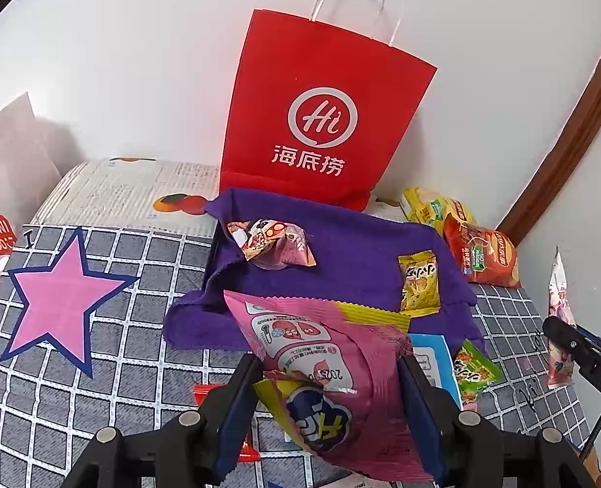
### Can you tell me which is farther away, the surface at x=317, y=480 or the surface at x=426, y=163?
The surface at x=426, y=163.

### Q: distance between the surface at x=138, y=259 and the surface at x=484, y=283? Roughly is fine.
Approximately 519 millimetres.

### I need to know: is the surface at x=247, y=305 over 300 millimetres from the camera?
No.

### What's the camera depth reading for the surface at x=138, y=259? Roughly is fine.
303 millimetres or so.

### For the log: distance between the surface at x=247, y=305 and the surface at x=142, y=359? Roughly is fine.
Around 177 millimetres.

